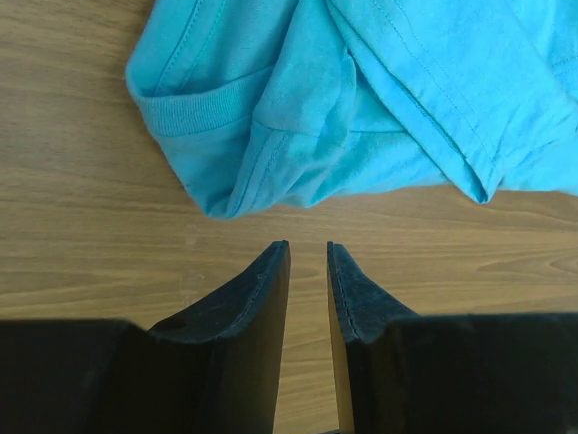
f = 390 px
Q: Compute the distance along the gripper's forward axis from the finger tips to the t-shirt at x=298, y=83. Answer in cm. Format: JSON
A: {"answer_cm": 5.8}
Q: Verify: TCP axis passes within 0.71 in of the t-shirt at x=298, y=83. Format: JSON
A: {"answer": false}
